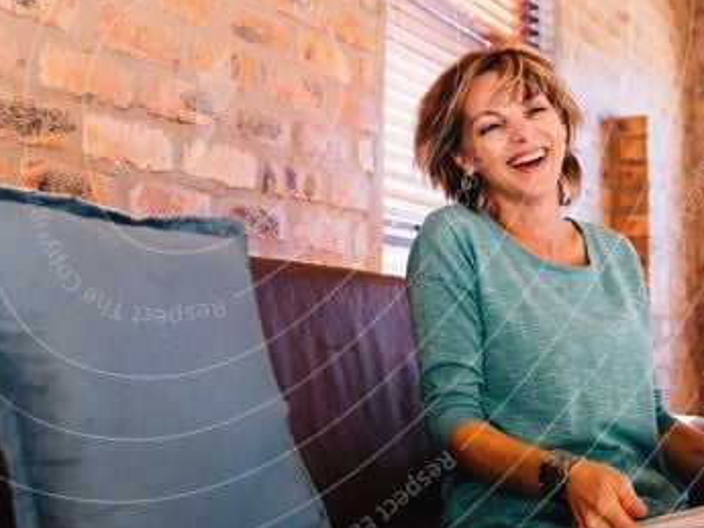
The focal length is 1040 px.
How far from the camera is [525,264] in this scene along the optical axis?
130 centimetres

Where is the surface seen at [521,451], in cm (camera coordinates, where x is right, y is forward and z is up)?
(16, 109, -18)

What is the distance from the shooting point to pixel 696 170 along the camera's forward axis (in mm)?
4768

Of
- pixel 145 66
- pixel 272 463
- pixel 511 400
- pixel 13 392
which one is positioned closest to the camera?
pixel 13 392

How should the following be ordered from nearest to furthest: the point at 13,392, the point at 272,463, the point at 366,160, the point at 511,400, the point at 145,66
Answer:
1. the point at 13,392
2. the point at 272,463
3. the point at 511,400
4. the point at 145,66
5. the point at 366,160

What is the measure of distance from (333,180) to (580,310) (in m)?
0.87

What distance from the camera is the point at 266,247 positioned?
6.03 feet

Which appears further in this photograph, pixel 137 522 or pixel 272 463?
pixel 272 463

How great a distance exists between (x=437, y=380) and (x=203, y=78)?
2.35 feet

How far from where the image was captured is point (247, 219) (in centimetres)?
178

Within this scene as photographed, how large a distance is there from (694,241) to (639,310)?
348 cm

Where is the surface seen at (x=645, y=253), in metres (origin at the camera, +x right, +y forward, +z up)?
(1.03, 3.88, 0.05)

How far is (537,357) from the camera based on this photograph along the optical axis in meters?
1.21

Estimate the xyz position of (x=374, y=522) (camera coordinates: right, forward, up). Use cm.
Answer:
(3, 147, -35)

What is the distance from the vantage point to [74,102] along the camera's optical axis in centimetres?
138

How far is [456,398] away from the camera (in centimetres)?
116

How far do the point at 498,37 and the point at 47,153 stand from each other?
1943 mm

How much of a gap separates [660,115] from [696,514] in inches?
140

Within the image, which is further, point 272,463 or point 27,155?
point 27,155

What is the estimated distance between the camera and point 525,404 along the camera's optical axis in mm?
1202

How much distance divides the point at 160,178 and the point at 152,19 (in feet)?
0.80

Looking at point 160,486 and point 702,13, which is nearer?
point 160,486

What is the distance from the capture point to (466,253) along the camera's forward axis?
4.14ft
